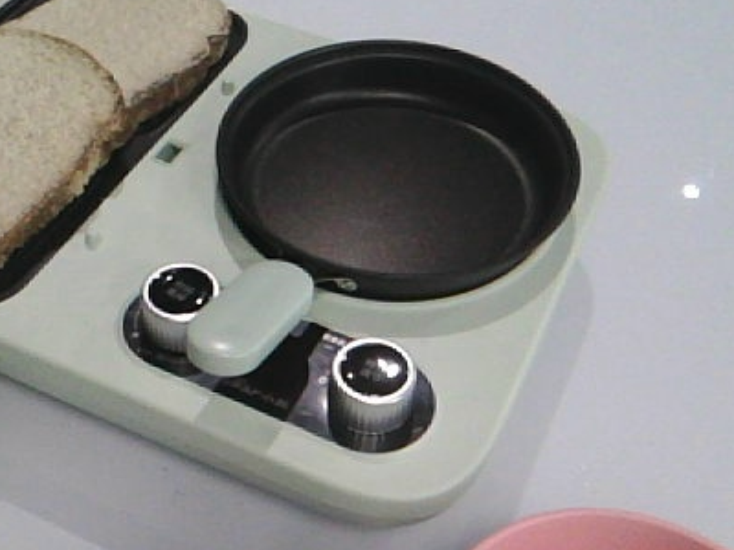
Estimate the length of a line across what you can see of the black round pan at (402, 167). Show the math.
Real size ≈ 16.0 cm
Edge pixels: (219, 170), (578, 170)
Size in the image = 578 − 219 = 359 px
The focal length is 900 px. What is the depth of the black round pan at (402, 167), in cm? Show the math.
Distance from the camera = focal length × real size / size in the image = 900 × 16.0 / 359 = 40.1 cm
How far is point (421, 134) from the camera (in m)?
0.45
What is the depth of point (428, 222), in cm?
41.5
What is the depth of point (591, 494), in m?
0.40
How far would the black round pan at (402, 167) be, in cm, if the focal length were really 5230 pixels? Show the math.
Distance from the camera = focal length × real size / size in the image = 5230 × 16.0 / 359 = 233.1 cm
